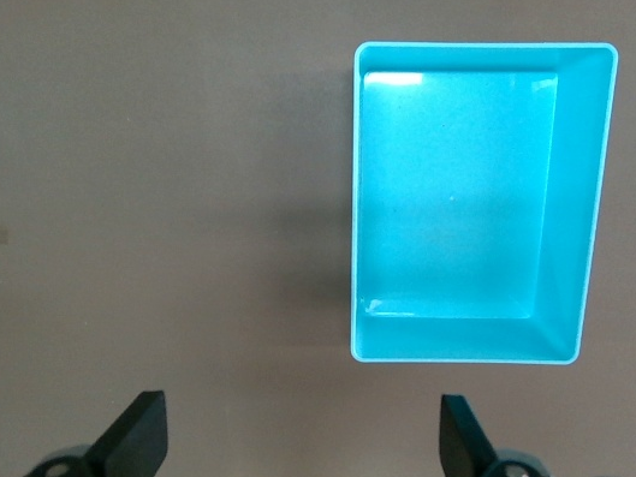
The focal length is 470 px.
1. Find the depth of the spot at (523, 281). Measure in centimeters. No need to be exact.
about 56 centimeters
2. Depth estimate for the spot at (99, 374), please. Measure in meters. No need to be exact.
about 0.63 meters
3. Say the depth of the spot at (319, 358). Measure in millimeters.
about 604 millimeters
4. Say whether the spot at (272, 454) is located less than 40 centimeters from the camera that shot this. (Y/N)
N
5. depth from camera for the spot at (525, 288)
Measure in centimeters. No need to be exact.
about 56 centimeters
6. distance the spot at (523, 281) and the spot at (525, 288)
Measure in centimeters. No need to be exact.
about 1 centimeter
